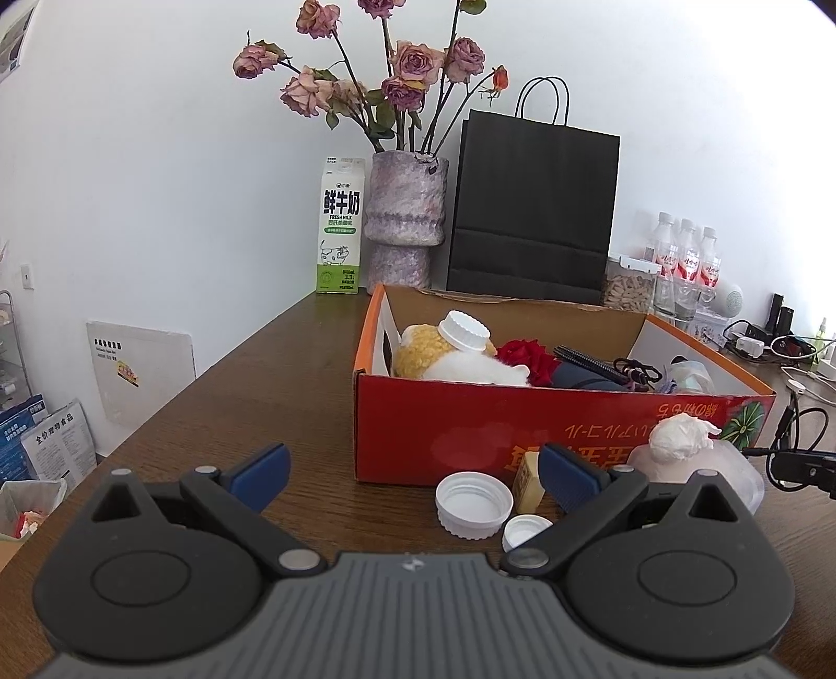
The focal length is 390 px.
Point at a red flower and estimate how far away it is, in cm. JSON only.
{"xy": [528, 358], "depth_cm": 30.1}
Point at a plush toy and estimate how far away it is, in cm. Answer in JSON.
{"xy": [460, 366], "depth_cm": 27.7}
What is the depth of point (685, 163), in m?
0.585
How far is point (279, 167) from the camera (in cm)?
67.2
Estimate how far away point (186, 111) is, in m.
0.633
